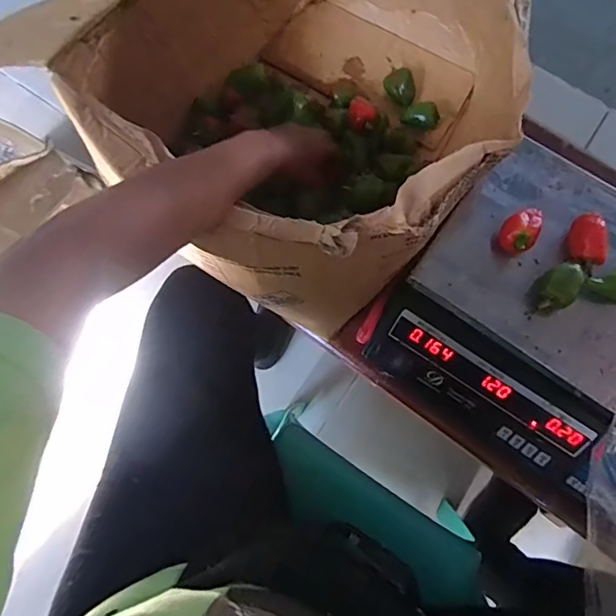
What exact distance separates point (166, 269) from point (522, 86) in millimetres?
438

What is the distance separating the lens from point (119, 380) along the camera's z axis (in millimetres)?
569

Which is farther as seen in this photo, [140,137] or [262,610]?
[140,137]

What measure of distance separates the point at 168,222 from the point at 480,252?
321mm

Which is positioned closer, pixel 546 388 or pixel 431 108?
pixel 546 388

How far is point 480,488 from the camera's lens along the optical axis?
943 mm

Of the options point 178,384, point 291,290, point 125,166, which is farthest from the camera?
point 178,384

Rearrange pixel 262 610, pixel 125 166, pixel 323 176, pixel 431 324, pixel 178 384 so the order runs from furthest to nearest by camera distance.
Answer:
1. pixel 178 384
2. pixel 323 176
3. pixel 431 324
4. pixel 125 166
5. pixel 262 610

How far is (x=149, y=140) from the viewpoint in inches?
18.15

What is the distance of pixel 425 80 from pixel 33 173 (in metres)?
0.675

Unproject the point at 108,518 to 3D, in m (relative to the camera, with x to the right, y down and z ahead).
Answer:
(-0.268, 0.283, 0.747)

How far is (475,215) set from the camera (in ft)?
1.706

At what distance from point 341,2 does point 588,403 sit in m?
0.656

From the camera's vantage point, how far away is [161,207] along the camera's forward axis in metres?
0.386

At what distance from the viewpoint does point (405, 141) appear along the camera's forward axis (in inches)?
24.56

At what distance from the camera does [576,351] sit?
47.8 cm

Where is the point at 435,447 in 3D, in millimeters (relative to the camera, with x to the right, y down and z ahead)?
(255, 270, 978)

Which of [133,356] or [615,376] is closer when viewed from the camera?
[615,376]

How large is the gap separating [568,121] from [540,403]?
846mm

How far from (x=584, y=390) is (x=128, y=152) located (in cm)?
47.9

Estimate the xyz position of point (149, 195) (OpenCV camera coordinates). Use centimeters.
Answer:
(-11.8, -8.7, 37.9)

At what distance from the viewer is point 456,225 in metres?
0.520

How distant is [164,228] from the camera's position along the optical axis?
1.281 feet
